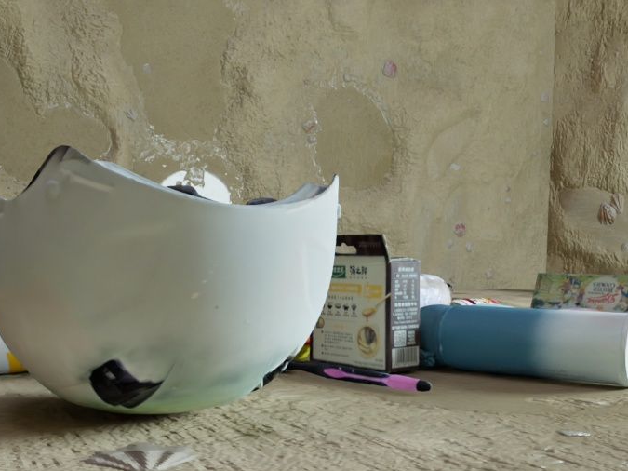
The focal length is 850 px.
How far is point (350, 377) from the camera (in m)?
0.715
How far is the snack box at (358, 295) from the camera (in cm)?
81.0
